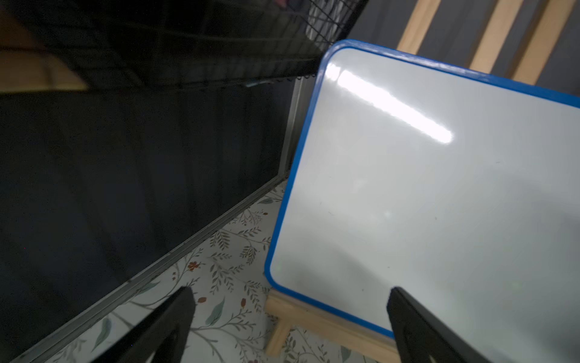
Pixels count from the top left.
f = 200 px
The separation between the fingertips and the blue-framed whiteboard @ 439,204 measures 5.3 in.
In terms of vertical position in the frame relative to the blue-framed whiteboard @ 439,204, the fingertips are further down.
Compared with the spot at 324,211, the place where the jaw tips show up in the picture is lower.
